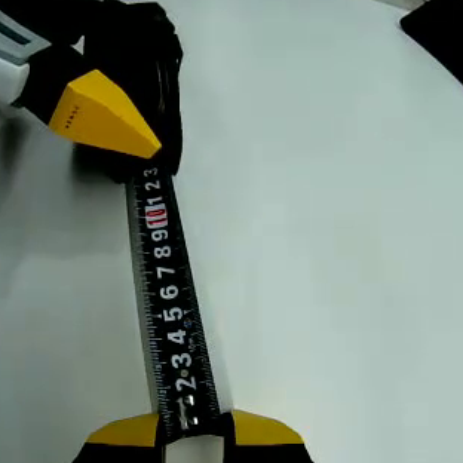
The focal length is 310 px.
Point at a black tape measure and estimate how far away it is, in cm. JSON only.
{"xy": [172, 333], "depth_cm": 11.9}
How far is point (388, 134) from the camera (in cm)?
18.7
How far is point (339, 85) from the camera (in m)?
0.205
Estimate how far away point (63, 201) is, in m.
0.168
